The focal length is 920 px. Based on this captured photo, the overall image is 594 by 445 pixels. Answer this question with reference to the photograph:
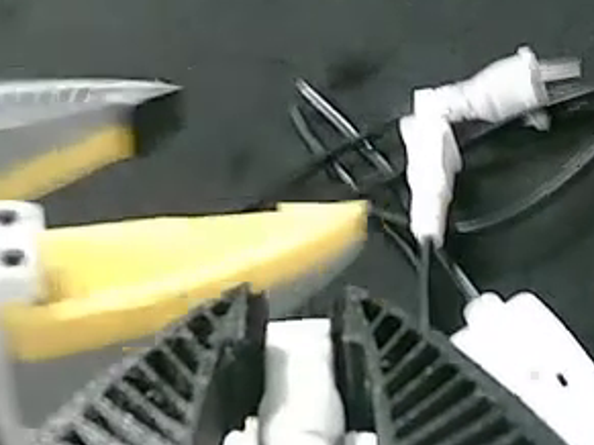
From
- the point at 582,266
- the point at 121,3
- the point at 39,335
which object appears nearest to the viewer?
the point at 39,335

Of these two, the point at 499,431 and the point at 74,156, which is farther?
the point at 74,156

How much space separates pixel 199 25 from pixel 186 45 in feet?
0.04

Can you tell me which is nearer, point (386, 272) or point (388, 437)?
point (388, 437)

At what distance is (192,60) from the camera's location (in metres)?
0.41

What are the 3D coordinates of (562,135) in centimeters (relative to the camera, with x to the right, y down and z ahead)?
(8.5, -2.8, 29.2)

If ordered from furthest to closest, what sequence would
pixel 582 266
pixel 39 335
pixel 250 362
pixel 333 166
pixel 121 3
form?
pixel 121 3
pixel 333 166
pixel 582 266
pixel 39 335
pixel 250 362

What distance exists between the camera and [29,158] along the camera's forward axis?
20.4cm

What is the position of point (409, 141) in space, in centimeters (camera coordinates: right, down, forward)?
(3.7, -2.7, 30.2)

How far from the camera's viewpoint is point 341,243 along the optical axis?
0.17 metres

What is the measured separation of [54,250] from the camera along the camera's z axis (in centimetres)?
16.1

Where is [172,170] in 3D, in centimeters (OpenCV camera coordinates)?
(-5.0, -2.1, 37.2)

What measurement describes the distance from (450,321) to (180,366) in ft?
0.58

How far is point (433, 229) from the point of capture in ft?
0.94

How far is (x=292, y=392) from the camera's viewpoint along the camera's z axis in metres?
0.12

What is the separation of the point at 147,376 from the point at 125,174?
0.936 ft

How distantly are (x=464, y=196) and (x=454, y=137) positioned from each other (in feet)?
0.07

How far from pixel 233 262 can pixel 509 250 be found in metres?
0.14

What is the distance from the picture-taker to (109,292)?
15.8 cm

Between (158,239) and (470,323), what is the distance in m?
0.13

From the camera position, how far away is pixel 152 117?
0.22 metres

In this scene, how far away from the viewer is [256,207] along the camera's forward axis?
1.117ft

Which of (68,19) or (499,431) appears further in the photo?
(68,19)
